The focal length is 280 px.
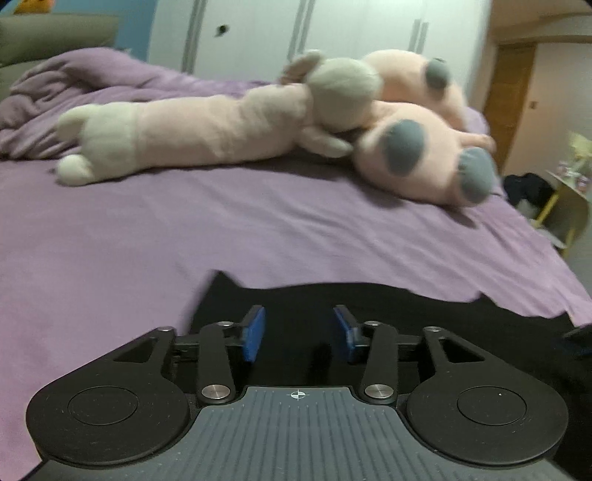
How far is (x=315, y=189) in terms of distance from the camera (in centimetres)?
46.4

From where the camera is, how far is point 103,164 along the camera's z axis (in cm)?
36.0

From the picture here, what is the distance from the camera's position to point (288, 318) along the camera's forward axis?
20.0 centimetres

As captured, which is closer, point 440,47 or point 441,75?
point 441,75

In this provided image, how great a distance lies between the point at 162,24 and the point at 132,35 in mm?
280

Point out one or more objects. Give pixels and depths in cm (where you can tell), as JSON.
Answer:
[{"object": "purple bed", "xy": [148, 240], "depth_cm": 27.1}, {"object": "black garment", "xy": [425, 310]}]

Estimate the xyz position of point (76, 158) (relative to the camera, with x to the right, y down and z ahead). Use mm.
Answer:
(-375, -148, 344)

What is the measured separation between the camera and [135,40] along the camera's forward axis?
137.6cm

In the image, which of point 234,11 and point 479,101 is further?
point 479,101

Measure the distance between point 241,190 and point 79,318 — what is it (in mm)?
298

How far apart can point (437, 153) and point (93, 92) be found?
78.7 centimetres

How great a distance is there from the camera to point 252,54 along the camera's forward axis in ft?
5.252

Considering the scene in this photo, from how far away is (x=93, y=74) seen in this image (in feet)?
1.495

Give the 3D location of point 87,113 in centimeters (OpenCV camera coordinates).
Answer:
(-36.5, -23.0, 33.8)

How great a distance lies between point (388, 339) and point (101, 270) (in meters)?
0.255

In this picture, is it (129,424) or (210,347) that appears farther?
(210,347)

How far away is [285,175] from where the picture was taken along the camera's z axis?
1.623 feet

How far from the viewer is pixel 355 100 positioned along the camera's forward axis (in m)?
0.437
